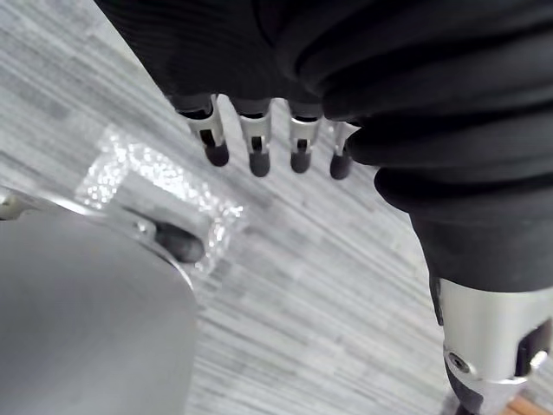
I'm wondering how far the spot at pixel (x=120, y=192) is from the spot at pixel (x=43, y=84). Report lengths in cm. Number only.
22.4
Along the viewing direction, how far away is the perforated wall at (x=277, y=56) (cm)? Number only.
perforated wall not visible
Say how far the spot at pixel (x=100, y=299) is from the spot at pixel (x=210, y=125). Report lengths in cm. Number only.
12.4
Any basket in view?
no
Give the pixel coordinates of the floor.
(x=346, y=286)
